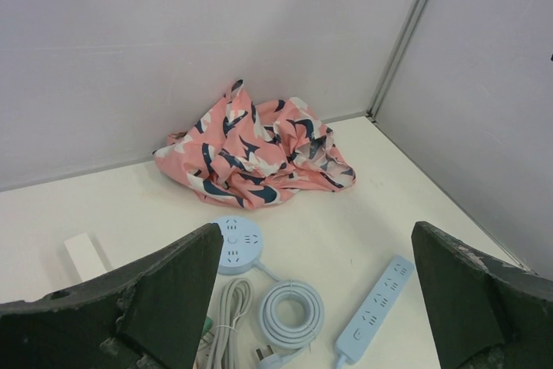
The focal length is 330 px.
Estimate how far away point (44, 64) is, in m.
0.497
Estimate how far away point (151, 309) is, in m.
0.086
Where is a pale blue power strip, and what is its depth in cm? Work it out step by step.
Position in the image: (352, 342)
Endpoints: (360, 307), (383, 321)
Size in pixels = sqrt((383 - 360)^2 + (321 - 307)^2) = 27 px
True size ≈ 4.4 cm
Distance = focal length * true size / size in pixels = 330 * 4.4 / 27 = 53.8 cm
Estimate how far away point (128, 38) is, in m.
0.537
